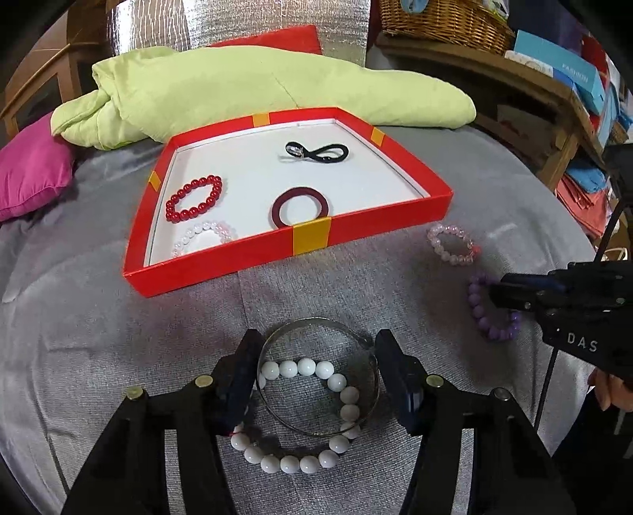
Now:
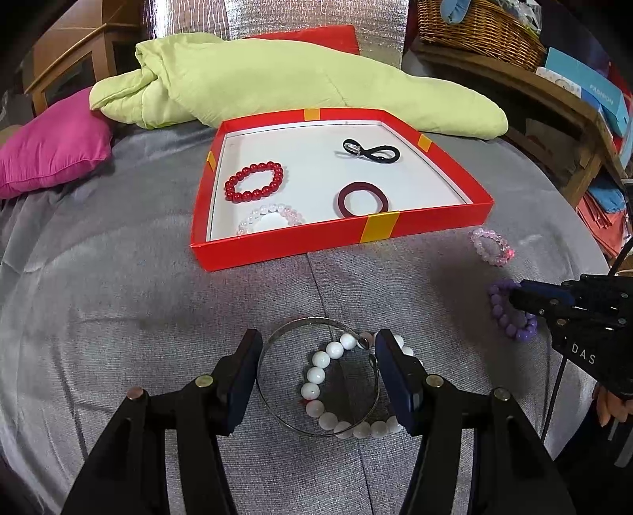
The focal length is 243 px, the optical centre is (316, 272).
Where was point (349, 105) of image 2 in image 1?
[300, 105]
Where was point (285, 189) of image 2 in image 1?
[222, 203]
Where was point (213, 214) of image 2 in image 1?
[154, 236]
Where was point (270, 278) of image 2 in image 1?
[200, 301]
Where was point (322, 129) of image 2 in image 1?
[270, 134]
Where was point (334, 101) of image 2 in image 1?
[283, 103]
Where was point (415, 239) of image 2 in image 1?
[359, 245]
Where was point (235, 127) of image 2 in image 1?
[184, 142]
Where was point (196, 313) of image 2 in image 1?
[134, 340]
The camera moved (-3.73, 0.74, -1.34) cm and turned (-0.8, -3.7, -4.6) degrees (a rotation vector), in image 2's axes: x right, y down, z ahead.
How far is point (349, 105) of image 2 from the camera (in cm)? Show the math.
In image 1: (300, 105)
Lens distortion: too large to triangulate
Estimated depth ~ 32.9 cm
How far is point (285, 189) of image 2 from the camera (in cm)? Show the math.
In image 1: (222, 203)
Lens distortion: too large to triangulate
Estimated depth ~ 22.2 cm
